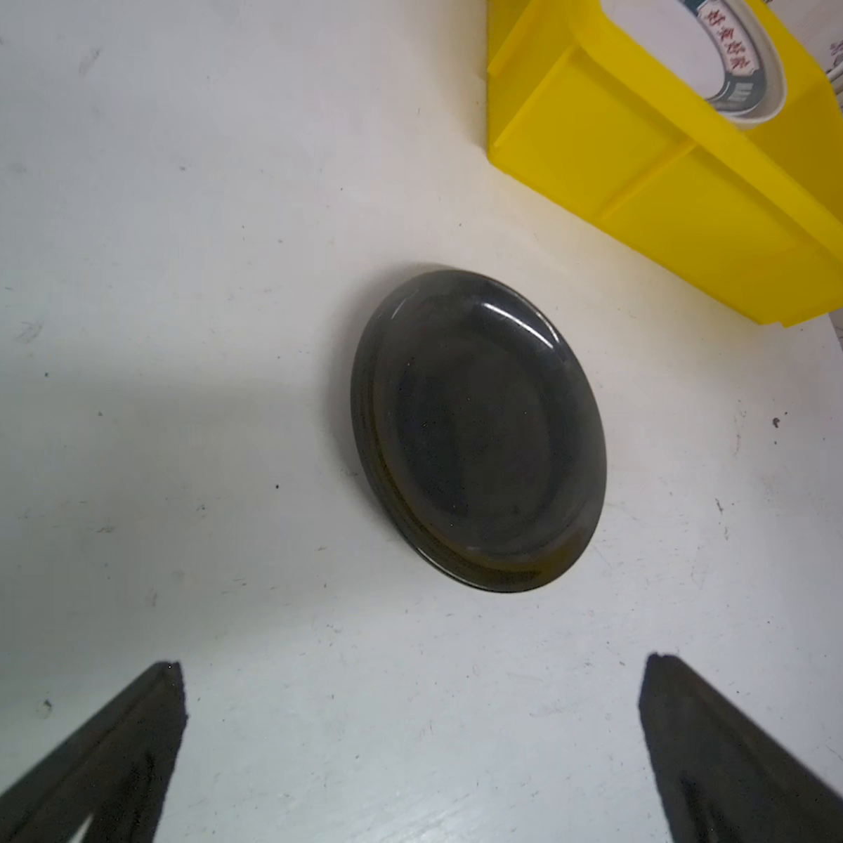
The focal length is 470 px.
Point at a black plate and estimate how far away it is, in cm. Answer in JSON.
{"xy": [475, 414], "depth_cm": 24.0}
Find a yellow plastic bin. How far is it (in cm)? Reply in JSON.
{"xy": [747, 208], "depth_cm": 32.4}
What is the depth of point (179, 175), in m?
0.20
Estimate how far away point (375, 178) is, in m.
0.26
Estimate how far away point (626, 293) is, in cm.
35.2
